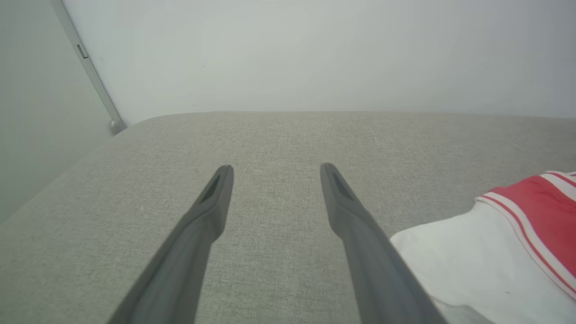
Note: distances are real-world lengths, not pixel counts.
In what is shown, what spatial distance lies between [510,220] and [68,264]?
1.251ft

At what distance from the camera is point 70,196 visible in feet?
0.84

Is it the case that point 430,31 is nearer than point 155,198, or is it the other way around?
point 155,198

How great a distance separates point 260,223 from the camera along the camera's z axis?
0.20 meters

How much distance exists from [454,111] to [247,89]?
1.781 feet

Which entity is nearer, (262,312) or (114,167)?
(262,312)

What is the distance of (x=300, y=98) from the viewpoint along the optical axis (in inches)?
23.19

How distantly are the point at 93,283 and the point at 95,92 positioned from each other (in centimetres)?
67.9

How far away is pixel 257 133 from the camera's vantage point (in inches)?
13.38

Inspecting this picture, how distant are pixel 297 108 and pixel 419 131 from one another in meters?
0.35

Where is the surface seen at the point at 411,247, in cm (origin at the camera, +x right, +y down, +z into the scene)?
(9.9, 7.3, 17.2)

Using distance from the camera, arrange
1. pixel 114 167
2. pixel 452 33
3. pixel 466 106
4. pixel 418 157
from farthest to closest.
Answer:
pixel 466 106, pixel 452 33, pixel 114 167, pixel 418 157

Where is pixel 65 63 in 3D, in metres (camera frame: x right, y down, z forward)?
(-0.574, -0.240, 0.536)

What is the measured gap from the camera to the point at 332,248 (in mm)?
177

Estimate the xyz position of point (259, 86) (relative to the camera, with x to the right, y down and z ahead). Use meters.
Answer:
(-0.072, -0.186, 0.585)

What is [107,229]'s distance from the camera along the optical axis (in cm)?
20.8

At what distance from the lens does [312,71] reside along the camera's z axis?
0.54 metres

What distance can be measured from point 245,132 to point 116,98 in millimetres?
592

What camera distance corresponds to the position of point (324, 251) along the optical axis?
175mm

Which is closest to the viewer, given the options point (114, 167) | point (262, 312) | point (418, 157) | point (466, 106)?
point (262, 312)

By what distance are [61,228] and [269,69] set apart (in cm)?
48.9

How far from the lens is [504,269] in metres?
0.15
